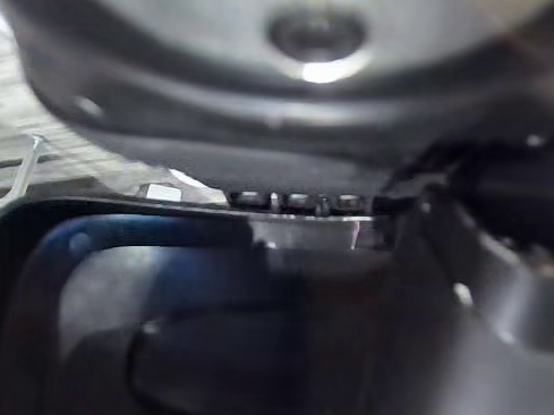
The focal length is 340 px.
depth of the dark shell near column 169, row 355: 11 centimeters
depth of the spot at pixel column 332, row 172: 7 centimeters
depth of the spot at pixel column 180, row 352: 10 centimeters
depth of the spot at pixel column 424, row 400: 5 centimeters
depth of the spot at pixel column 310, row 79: 5 centimeters
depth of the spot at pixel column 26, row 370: 10 centimeters
